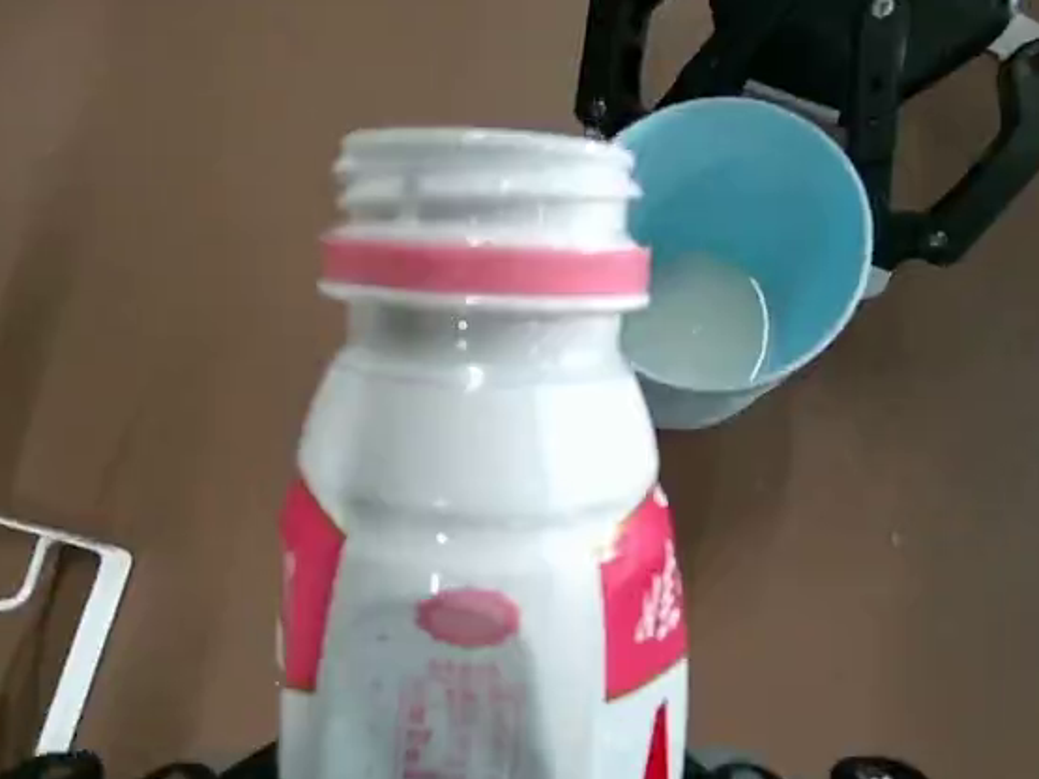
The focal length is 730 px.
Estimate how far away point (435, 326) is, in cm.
7.6
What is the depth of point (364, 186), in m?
0.080
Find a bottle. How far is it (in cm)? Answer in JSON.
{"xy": [480, 564], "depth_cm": 7.6}
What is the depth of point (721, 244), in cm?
23.5
